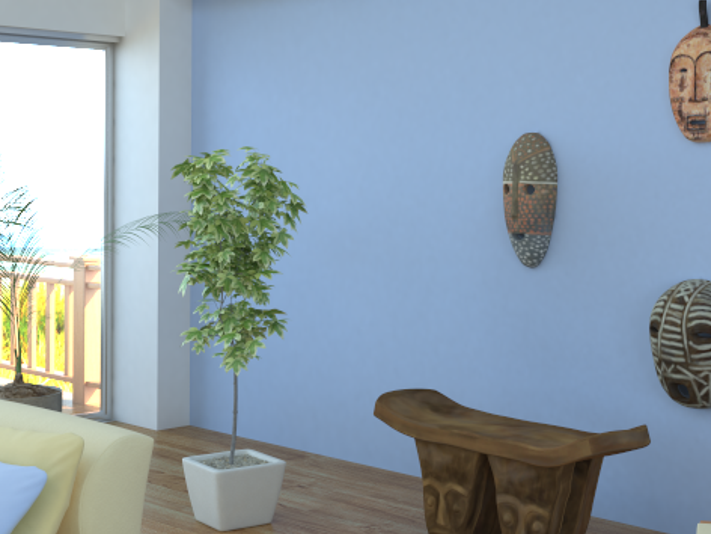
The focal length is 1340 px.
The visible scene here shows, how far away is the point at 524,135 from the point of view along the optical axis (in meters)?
5.26

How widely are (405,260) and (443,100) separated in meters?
0.72

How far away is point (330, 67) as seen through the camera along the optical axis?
20.1ft

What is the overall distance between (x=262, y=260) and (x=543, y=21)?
1460 millimetres

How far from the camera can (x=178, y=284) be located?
691 centimetres

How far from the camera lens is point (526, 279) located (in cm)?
534

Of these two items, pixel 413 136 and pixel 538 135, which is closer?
pixel 538 135

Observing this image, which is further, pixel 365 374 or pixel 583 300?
pixel 365 374

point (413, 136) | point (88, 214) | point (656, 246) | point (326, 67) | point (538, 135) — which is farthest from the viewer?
point (88, 214)

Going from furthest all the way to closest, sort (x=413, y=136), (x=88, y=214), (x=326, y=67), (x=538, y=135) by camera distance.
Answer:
(x=88, y=214), (x=326, y=67), (x=413, y=136), (x=538, y=135)

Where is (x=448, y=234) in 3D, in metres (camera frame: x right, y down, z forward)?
(0.39, -0.14, 5.64)

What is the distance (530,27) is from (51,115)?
2.73m

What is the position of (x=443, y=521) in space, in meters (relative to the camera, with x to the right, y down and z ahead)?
(0.31, 0.88, 4.69)

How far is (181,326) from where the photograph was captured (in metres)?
6.94

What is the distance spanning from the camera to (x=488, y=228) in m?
5.47

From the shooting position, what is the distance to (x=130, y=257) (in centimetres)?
699

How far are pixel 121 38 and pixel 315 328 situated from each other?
1927 millimetres

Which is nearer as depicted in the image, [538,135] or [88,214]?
[538,135]

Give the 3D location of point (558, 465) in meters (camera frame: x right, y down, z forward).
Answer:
(0.65, 0.63, 4.29)

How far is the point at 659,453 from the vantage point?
16.2 ft

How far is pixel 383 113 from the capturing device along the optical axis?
19.3 ft

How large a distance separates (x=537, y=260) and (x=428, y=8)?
122cm

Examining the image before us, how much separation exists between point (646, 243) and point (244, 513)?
1786 mm
